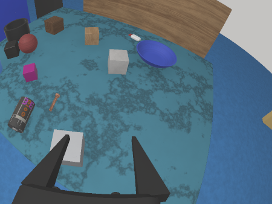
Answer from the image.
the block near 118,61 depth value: 12 inches
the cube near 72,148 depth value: 7 inches
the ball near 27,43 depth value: 11 inches
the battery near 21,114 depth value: 8 inches
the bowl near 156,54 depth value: 17 inches
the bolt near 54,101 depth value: 10 inches
